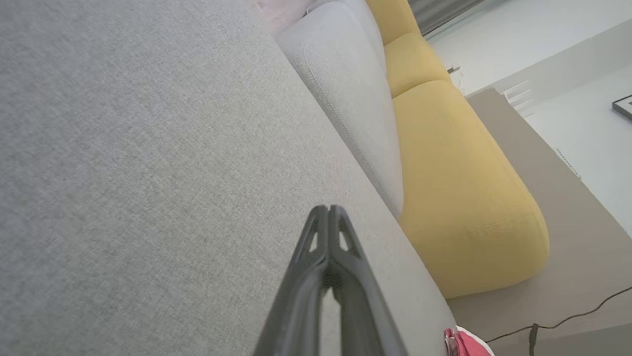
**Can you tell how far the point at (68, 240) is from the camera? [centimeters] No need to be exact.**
The point at (68, 240) appears at a camera distance of 13 centimeters.

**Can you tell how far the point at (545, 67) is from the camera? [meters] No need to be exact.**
The camera sees the point at (545, 67) at a depth of 1.65 meters.

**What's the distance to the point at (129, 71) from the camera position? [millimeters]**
The point at (129, 71) is at a depth of 182 millimeters.

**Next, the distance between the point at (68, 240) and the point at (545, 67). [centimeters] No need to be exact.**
The point at (68, 240) and the point at (545, 67) sit about 224 centimeters from each other.

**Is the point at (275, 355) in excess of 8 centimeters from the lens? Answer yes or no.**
no

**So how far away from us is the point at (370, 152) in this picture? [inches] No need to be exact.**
The camera sees the point at (370, 152) at a depth of 28 inches.

